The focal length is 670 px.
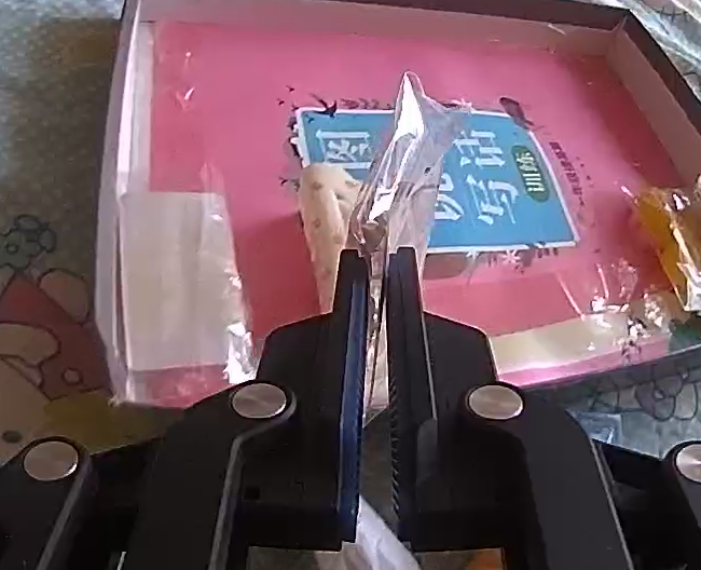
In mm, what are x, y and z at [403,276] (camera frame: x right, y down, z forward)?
(9, -1, 114)

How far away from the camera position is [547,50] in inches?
14.90

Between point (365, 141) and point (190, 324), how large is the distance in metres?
0.131

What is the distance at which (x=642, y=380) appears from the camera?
25.3cm

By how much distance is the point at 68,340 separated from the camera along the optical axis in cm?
22.1

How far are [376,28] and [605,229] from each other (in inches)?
6.40

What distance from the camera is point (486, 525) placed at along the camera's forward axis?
74mm

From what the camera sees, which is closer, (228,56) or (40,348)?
(40,348)

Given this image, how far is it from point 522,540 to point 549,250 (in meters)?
0.238

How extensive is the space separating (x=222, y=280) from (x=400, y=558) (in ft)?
0.355

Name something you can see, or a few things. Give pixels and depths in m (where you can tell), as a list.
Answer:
- earring card (402,149)
- shallow box (679,98): 0.342 m

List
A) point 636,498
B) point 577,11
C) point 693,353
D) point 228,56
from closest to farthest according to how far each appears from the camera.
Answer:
1. point 636,498
2. point 693,353
3. point 228,56
4. point 577,11

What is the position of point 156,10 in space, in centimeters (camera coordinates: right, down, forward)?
(-10.0, -13.4, 30.5)

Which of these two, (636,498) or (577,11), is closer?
(636,498)

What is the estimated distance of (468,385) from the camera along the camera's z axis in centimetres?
9.0

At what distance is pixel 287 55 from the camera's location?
32.0cm

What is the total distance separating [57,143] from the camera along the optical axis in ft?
0.835

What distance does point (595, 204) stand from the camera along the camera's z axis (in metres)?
0.312
